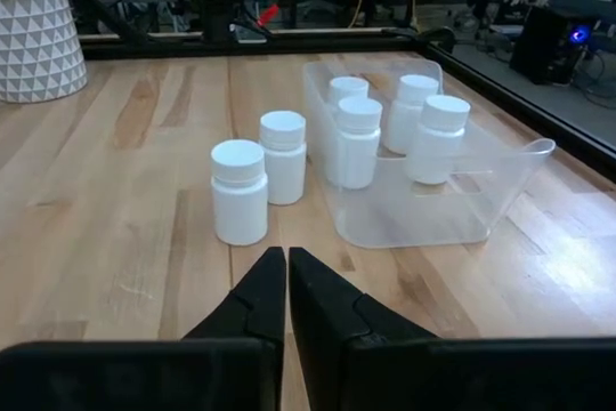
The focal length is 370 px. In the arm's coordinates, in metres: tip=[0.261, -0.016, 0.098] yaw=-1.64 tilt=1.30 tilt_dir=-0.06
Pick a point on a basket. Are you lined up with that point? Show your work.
Basket: at (397, 209)
Going straight down, the gripper lands: below the picture
Gap right in the picture ≈ 0.080 m
Gap up in the picture ≈ 0.124 m
Picture right, in the arm's axes = (cos(yaw), sin(yaw)) = (cos(-1.64), sin(-1.64)) = (-0.069, -0.998)
Picture up, in the arm's axes = (-sin(yaw), cos(yaw)) = (0.998, -0.069)
Move = gap right × picture right + gap up × picture up = 0.080 × (-0.069, -0.998) + 0.124 × (0.998, -0.069) = (0.118, -0.088) m
Target = tip + move = (0.261, -0.016) + (0.118, -0.088) = (0.379, -0.104) m
Length of the move = √(0.118² + (-0.088)²) = 0.147 m
Lined up (within 0.02 m)? 0.147 ≥ 0.02, so no
